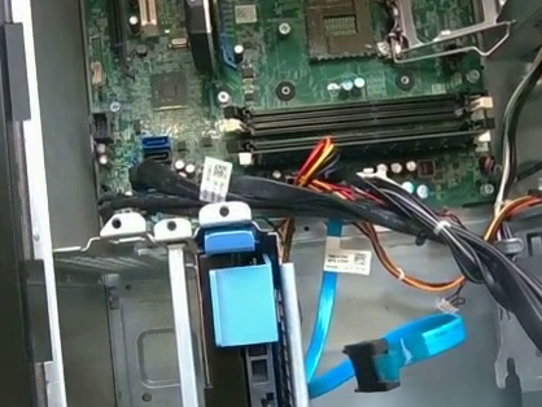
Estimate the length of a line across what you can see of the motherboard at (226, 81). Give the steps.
Physical size ≈ 24.3 cm
Edges: (88, 81), (481, 81)
Size in pixels = 481 − 88 = 393 px
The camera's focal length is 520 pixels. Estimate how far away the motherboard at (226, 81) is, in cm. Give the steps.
Distance = focal length × physical size ÷ size in pixels = 520 × 24.3 ÷ 393 = 32.2 cm
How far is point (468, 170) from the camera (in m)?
0.319
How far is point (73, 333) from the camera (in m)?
0.251
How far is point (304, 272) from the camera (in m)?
0.327
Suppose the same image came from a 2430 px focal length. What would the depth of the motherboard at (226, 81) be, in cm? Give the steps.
Distance = focal length × physical size ÷ size in pixels = 2430 × 24.3 ÷ 393 = 150.3 cm
